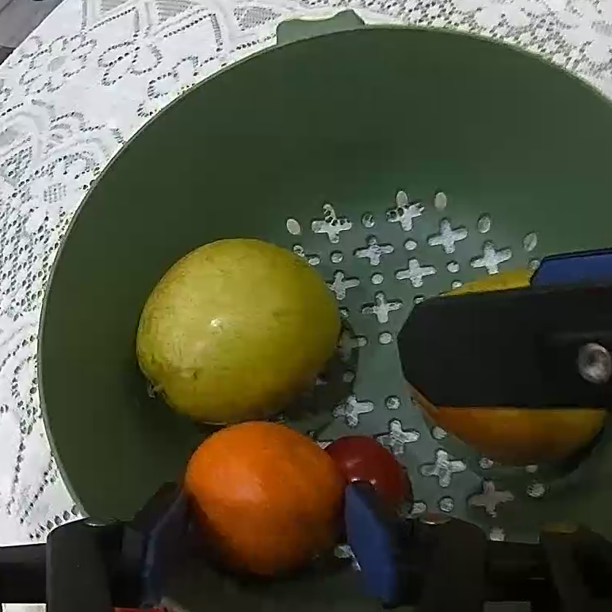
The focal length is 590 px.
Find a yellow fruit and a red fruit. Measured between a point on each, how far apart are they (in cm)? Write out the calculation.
Yellow fruit: at (242, 324), depth ≈ 18.5 cm
Red fruit: at (361, 457), depth ≈ 18.2 cm
Offset across the image ≈ 5.6 cm
Depth offset = 18.5 - 18.2 = 0.3 cm
Straight-line distance = √(offset across the image² + depth offset²) = √(5.6² + 0.3²) = 5.6 cm
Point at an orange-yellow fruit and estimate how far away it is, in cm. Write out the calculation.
Pixel: (263, 489)
Edges: (232, 426), (302, 565)
Apparent span = √((302 - 232)² + (565 - 426)²) = 156 px
Actual span ≈ 4.1 cm
Distance = focal length × actual span / apparent span = 590 × 4.1 / 156 = 15.5 cm
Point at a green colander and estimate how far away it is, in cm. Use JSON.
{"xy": [413, 160], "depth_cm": 22.8}
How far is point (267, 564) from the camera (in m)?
0.145
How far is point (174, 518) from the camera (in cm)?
12.9
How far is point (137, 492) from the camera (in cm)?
17.2
